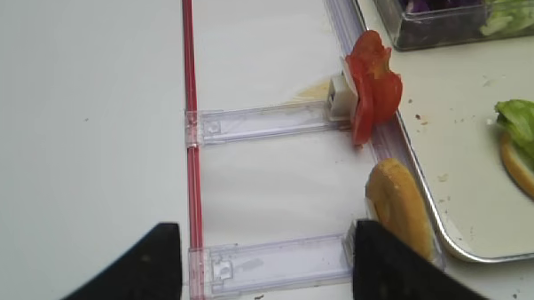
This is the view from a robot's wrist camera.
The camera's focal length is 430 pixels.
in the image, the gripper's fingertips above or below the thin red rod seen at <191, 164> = Below.
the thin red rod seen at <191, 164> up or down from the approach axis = Down.
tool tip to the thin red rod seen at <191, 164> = 27.2 centimetres.
